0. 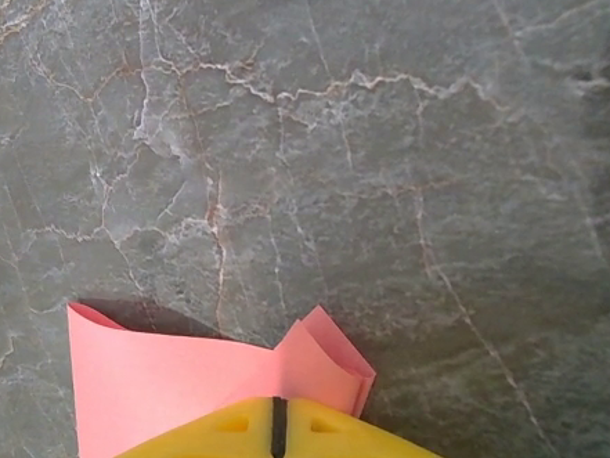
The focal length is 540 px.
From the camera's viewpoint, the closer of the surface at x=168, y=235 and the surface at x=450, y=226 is the surface at x=450, y=226.
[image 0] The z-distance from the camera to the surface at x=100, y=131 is 11.0 centimetres.
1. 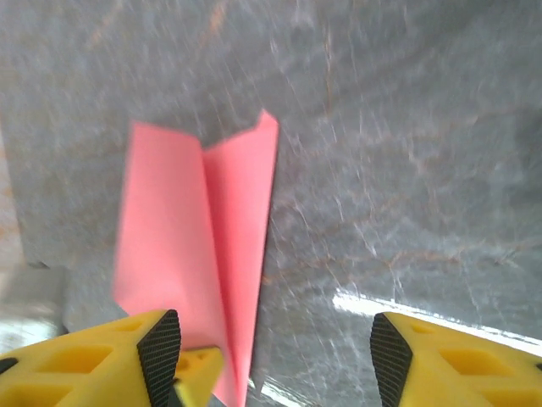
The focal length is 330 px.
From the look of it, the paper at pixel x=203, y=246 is 19.5 centimetres from the camera.
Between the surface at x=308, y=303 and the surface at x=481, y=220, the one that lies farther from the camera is the surface at x=308, y=303.
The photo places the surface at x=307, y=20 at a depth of 16.8 centimetres.
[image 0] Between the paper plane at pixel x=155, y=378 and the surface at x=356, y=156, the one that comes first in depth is the surface at x=356, y=156.
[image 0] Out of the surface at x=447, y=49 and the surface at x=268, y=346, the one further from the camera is the surface at x=268, y=346.
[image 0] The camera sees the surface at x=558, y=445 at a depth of 7.2 centimetres.
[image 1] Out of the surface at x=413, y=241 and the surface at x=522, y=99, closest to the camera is the surface at x=522, y=99.
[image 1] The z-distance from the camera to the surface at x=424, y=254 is 15.0 centimetres.
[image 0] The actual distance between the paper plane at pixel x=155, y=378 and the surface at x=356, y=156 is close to 6.5 centimetres.
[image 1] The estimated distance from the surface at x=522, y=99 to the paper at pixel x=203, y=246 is 16.5 centimetres.
